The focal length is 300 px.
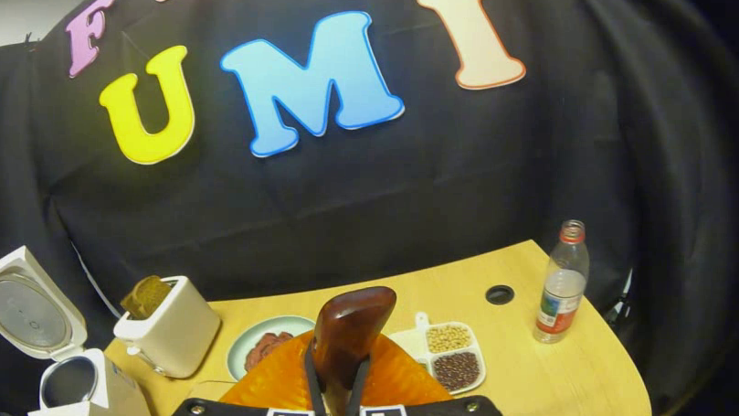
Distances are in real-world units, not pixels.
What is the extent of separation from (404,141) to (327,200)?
0.697ft

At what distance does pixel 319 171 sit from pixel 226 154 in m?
0.21

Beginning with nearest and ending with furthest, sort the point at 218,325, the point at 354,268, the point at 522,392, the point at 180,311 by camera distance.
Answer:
1. the point at 522,392
2. the point at 180,311
3. the point at 218,325
4. the point at 354,268

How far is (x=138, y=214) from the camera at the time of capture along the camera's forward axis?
618 mm

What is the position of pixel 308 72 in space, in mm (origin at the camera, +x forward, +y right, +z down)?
(520, -115, -308)

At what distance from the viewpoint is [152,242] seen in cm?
64.8

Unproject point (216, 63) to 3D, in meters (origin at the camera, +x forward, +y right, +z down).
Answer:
(0.503, -0.325, -0.363)

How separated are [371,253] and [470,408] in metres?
0.59

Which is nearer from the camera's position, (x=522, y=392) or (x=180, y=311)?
(x=522, y=392)

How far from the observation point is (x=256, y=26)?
0.48m

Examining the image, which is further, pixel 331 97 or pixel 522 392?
pixel 331 97

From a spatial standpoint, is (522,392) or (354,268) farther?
(354,268)

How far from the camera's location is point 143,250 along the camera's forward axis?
2.155 ft

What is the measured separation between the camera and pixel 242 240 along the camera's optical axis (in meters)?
0.65

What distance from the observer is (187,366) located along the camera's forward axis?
39.6 cm

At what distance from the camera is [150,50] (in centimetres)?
47.1

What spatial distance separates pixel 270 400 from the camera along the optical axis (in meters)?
0.07

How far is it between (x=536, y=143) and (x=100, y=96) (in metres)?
1.13

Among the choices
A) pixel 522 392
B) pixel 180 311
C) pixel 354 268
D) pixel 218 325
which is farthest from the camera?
pixel 354 268

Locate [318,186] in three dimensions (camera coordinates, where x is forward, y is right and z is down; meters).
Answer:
(0.601, -0.106, -0.052)

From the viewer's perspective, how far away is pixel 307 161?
0.58 meters

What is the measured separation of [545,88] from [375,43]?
15.20 inches

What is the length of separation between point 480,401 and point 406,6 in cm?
67.3
